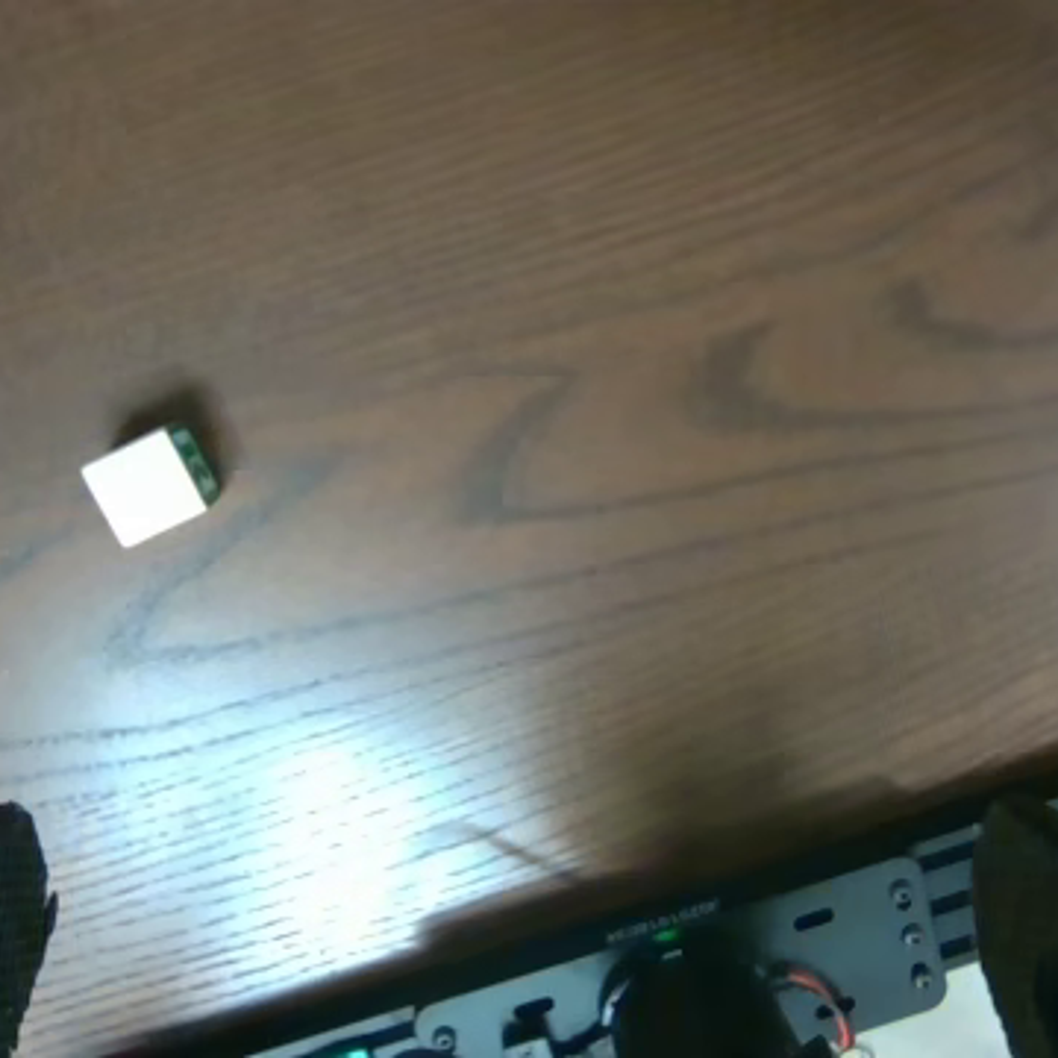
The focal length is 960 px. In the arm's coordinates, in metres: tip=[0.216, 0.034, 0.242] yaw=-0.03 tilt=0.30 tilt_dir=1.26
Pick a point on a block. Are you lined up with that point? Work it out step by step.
Block: pixel (154, 486)
Going straight down, the gripper lands at: (437, 520)
Error right in the image ≈ -0.092 m
Error up in the image ≈ 0.016 m
Image right, in the arm's axes = (cos(yaw), sin(yaw)) = (cos(-0.03), sin(-0.03)) = (1.000, -0.030)
Image up, in the arm's axes = (-sin(yaw), cos(yaw)) = (0.030, 1.000)
Move = error right × image right + error up × image up = -0.092 × (1.000, -0.030) + 0.016 × (0.030, 1.000) = (-0.092, 0.019) m
Target = tip + move = (0.216, 0.034) + (-0.092, 0.019) = (0.124, 0.053) m
Length of the move = √((-0.092)² + 0.019²) = 0.094 m
Lined up (within 0.02 m)? 0.094 ≥ 0.02, so no
